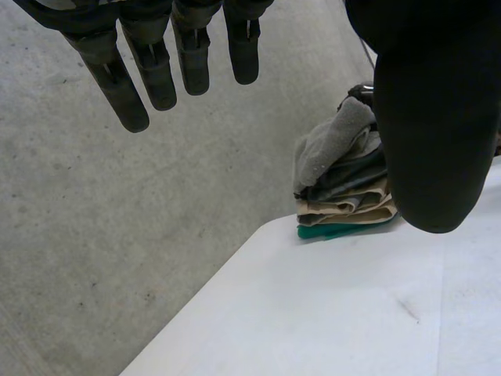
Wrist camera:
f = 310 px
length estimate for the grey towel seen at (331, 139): 8 inches
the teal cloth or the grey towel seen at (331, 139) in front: the grey towel
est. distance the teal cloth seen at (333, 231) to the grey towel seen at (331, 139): 8 inches
